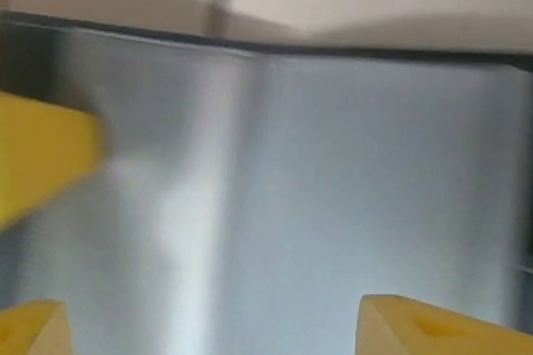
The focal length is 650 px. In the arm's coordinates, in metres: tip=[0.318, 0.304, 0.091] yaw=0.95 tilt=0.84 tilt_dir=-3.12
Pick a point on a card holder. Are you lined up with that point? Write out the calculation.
Card holder: at (331, 201)
Where the gripper would land if lowered vertically: (375, 284)
Gap right in the picture ≈ -0.009 m
Gap up in the picture ≈ 0.019 m
Picture right, in the arm's axes = (cos(yaw), sin(yaw)) = (cos(0.95), sin(0.95)) = (0.582, 0.813)
Picture up, in the arm's axes = (-sin(yaw), cos(yaw)) = (-0.813, 0.582)
Move = gap right × picture right + gap up × picture up = -0.009 × (0.582, 0.813) + 0.019 × (-0.813, 0.582) = (-0.021, 0.004) m
Target = tip + move = (0.318, 0.304) + (-0.021, 0.004) = (0.297, 0.308) m
Distance to move = √((-0.021)² + 0.004²) = 0.021 m
Lined up (within 0.02 m)? 0.021 ≥ 0.02, so no
